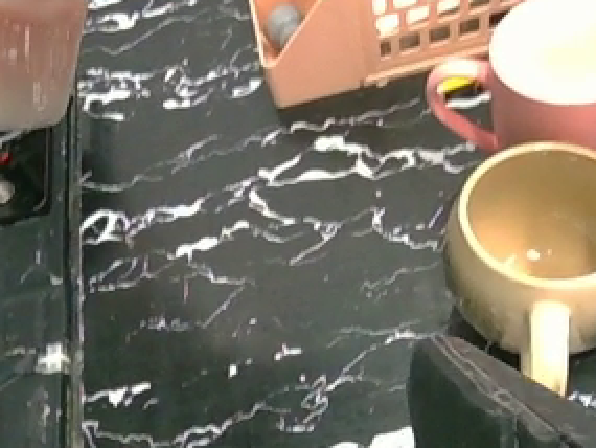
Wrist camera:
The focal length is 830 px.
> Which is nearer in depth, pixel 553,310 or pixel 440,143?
pixel 553,310
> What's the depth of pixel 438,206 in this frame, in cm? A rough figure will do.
53
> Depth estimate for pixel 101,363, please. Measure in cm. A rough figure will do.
51
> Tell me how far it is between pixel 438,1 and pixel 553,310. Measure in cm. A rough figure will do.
25
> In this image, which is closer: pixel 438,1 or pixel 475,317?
pixel 475,317
